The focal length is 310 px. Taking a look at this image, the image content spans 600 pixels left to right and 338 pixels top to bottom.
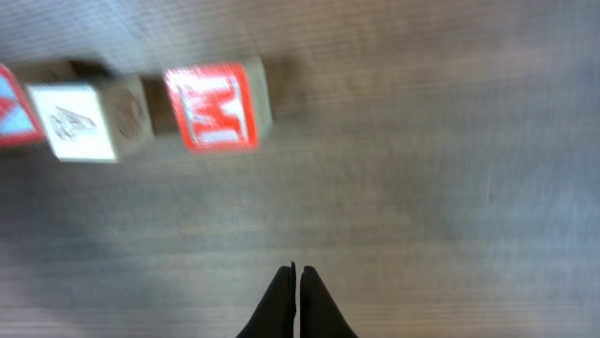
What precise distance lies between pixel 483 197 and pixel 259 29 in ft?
0.426

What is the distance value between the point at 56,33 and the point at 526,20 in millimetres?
195

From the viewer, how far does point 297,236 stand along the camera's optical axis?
0.169m

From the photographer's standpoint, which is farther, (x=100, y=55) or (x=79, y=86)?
(x=100, y=55)

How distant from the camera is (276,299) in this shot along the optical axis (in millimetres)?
70

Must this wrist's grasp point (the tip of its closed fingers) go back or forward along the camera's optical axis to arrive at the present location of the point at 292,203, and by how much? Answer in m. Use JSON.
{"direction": "forward", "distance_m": 0.065}

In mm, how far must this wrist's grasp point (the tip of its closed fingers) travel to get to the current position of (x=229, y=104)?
64

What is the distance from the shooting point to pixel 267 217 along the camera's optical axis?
0.165m

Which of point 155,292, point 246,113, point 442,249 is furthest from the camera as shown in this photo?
point 155,292

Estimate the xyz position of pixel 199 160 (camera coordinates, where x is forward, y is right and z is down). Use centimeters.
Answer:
(15.5, -5.0, -0.4)

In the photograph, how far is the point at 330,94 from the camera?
13.4 centimetres

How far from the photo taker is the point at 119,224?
0.179 m

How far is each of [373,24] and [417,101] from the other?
37 mm

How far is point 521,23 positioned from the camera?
4.50 inches

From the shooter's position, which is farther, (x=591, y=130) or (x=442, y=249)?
(x=442, y=249)

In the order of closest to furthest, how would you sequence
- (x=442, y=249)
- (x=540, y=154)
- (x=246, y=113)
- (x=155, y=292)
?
(x=246, y=113), (x=540, y=154), (x=442, y=249), (x=155, y=292)

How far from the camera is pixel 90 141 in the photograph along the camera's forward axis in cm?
12.2

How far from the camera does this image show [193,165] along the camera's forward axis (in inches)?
6.16

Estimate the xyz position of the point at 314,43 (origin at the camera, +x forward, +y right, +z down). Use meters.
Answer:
(0.125, 0.007, -0.051)

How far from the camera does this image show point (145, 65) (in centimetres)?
13.7

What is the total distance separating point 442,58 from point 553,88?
1.87 inches

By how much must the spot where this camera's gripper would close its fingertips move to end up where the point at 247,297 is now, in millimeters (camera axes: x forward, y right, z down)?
(99, -31, 47)

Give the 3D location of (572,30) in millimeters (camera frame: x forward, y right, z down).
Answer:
(114, 104, -52)

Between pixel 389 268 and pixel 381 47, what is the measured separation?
4.61 inches

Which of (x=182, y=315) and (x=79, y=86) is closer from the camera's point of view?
(x=79, y=86)

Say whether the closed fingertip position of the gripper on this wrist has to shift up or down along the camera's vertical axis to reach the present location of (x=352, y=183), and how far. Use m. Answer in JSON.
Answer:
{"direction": "up", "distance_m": 0.027}

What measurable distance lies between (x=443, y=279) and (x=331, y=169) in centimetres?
9.3
